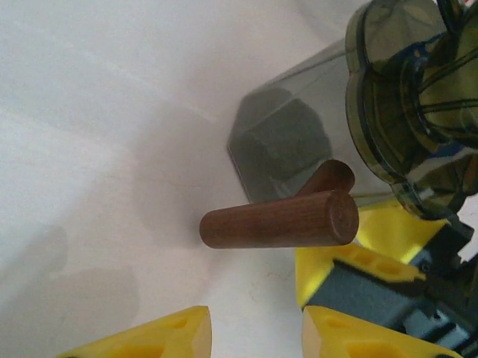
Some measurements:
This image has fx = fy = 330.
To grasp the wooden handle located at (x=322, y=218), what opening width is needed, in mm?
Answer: 18 mm
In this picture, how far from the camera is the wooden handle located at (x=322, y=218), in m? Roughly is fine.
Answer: 0.11 m
